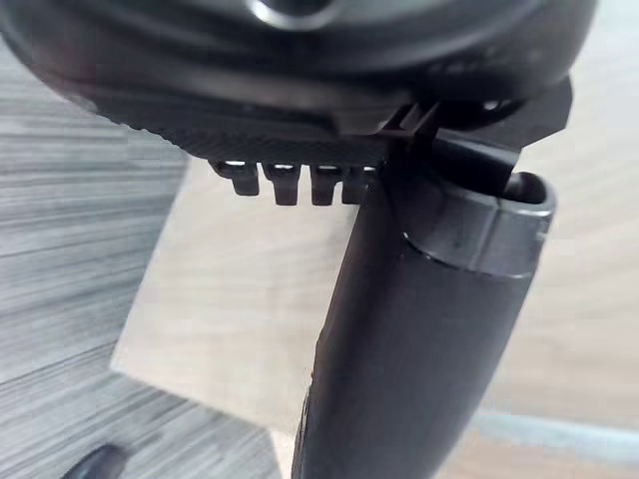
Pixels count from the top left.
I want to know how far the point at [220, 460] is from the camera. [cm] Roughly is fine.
The depth is 66 cm.
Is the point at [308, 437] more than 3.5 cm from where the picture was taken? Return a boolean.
true
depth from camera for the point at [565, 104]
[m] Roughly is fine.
0.05 m from the camera.
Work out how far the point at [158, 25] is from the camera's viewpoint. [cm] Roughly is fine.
Estimated at 4 cm.
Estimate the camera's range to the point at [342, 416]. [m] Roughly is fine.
I'd estimate 0.06 m.
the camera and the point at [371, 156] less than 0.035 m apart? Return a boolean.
false
